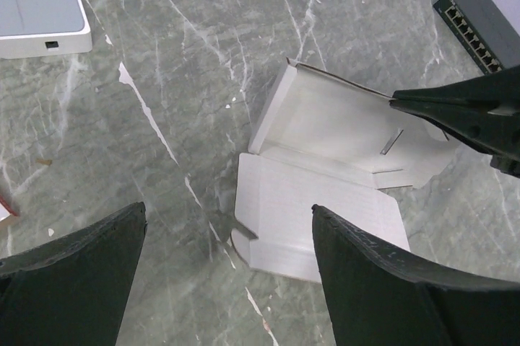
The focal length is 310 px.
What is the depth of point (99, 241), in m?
0.100
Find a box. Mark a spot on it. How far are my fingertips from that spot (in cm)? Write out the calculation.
Where the fingertips would meet: at (227, 211), depth ≈ 14.9 cm
Box: at (339, 147), depth ≈ 29.1 cm
Forward = object depth - fingertip depth = 29.1 - 14.9 = 14.2 cm
Right of the fingertips ≈ 9.9 cm
Down from the fingertips ≈ -4.3 cm
Straight-line distance = √(forward² + right² + down²) = √(14.2² + 9.9² + (-4.3)²) = 17.8 cm
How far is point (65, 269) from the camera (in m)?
0.081
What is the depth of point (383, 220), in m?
0.272
